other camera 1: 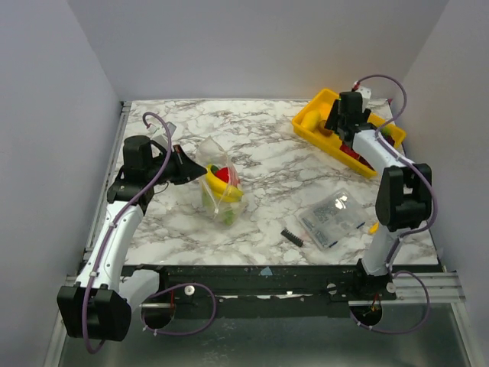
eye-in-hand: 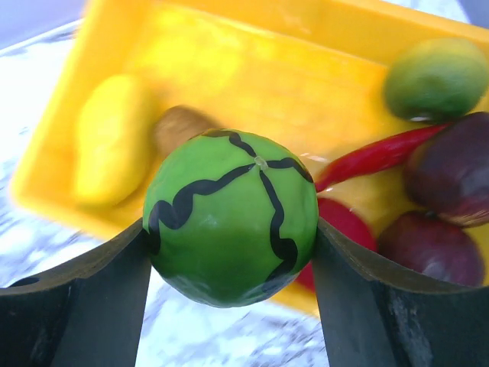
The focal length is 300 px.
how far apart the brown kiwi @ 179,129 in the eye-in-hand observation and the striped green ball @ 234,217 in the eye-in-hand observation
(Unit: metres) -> ~0.17 meters
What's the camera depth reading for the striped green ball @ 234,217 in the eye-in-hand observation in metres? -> ~0.10 meters
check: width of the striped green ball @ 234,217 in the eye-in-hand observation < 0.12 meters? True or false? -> true
